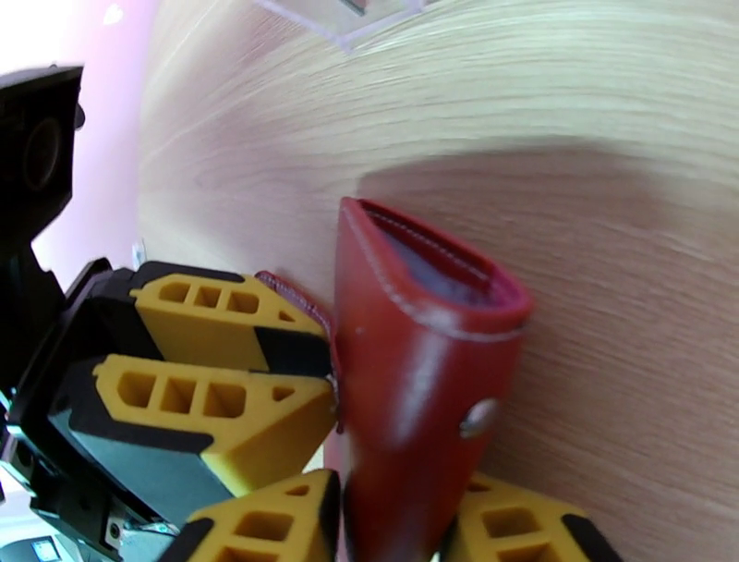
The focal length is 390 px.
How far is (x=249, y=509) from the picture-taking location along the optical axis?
6.7 cm

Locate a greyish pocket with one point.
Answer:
(435, 270)

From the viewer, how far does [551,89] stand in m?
0.06

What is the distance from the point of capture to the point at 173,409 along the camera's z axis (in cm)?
8.0

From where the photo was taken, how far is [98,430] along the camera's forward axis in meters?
0.06

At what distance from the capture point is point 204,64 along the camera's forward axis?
200 mm

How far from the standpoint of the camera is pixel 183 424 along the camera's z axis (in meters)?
0.07

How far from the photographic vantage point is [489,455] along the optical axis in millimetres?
91

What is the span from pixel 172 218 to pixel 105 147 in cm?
33.4

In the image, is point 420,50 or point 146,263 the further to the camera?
point 146,263

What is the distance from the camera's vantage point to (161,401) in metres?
0.08

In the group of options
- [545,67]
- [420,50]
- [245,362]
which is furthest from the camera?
[245,362]

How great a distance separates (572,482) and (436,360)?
0.06 metres

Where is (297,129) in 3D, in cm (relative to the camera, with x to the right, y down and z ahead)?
(-3.0, -5.8, 12.8)

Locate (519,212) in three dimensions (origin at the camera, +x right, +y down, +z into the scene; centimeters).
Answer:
(2.8, -1.6, 7.5)

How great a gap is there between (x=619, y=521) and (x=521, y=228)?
72 mm

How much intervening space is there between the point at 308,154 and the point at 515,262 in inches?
3.24

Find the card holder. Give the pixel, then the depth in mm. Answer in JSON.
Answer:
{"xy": [417, 370], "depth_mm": 51}

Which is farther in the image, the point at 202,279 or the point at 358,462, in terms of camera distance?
the point at 202,279
